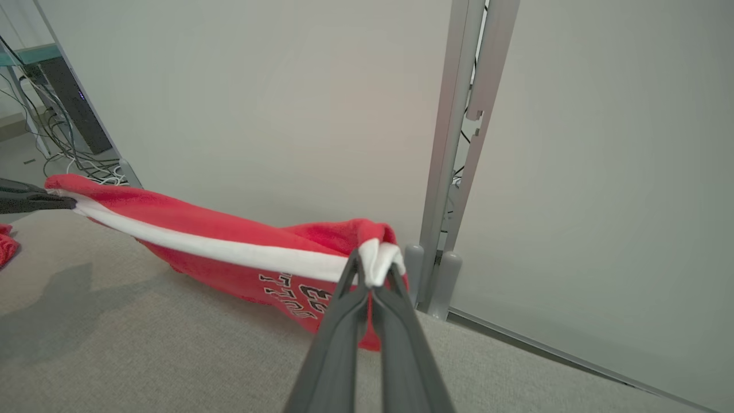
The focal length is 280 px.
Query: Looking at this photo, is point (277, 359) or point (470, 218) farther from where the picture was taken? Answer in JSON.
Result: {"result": "point (470, 218)"}
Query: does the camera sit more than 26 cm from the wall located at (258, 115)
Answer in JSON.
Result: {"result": true}
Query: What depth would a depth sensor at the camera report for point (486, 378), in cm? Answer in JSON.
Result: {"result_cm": 26.8}
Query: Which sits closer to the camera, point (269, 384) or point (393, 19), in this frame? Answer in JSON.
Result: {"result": "point (269, 384)"}
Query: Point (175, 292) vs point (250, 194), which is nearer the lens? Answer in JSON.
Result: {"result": "point (175, 292)"}
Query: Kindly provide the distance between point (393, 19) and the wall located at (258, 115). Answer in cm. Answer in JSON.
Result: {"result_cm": 29.8}
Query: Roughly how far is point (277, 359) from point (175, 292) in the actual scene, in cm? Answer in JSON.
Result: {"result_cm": 14.8}
